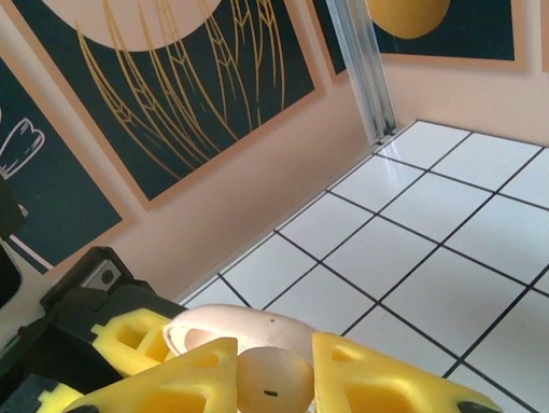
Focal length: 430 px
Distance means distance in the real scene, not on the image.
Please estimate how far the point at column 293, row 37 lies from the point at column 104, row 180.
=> 0.336 metres.
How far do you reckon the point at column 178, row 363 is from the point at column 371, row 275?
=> 0.427 metres.
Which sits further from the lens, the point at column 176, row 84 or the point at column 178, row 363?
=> The point at column 176, row 84.
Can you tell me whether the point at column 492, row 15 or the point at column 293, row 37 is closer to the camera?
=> The point at column 492, row 15.
